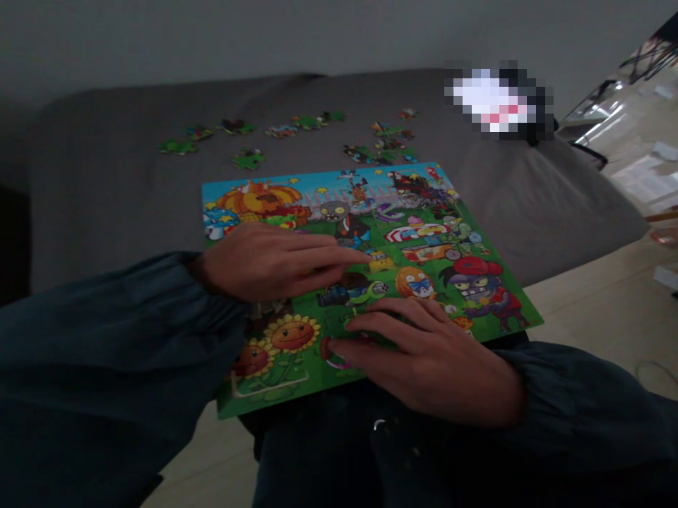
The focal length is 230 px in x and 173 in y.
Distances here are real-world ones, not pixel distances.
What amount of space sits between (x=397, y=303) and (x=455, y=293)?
0.09m

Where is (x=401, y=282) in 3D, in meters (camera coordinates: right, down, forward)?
(0.065, 0.039, 0.225)

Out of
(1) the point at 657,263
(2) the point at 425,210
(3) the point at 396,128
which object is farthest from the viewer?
(1) the point at 657,263

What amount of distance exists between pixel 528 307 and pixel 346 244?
210mm

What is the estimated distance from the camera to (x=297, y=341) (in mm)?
207

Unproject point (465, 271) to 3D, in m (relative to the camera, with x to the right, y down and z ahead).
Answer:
(0.137, 0.026, 0.224)

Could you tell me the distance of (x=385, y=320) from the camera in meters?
0.16

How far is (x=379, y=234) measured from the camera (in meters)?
0.26

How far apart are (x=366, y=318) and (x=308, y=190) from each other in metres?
0.21

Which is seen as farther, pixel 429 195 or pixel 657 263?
pixel 657 263

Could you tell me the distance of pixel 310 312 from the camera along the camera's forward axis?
0.720ft

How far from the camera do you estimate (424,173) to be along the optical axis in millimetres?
295

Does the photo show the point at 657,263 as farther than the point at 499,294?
Yes

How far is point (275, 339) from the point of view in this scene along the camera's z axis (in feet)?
0.69

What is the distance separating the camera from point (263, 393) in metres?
0.19

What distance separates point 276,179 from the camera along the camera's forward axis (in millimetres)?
298

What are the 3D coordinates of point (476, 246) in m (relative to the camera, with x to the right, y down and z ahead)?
(0.159, -0.012, 0.239)

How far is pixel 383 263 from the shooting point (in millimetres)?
235

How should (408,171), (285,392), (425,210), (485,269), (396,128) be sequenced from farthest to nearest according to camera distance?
(396,128) > (408,171) > (425,210) > (485,269) > (285,392)

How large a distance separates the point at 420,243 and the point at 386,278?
0.227 ft

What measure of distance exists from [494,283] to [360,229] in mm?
166

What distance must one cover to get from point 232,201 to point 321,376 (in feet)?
0.83
